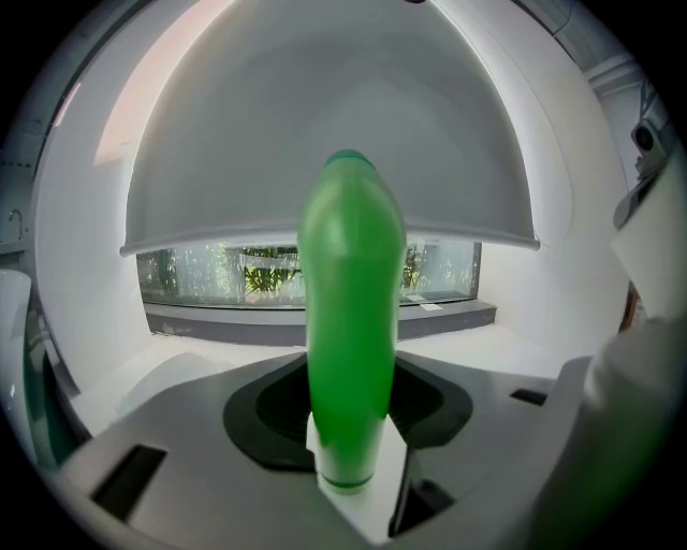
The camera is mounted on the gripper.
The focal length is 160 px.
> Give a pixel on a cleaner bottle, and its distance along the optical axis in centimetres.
<349, 312>, 6.3 centimeters
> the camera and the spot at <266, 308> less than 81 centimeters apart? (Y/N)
Y.
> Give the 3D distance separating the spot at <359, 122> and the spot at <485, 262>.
About 45.5 centimeters.
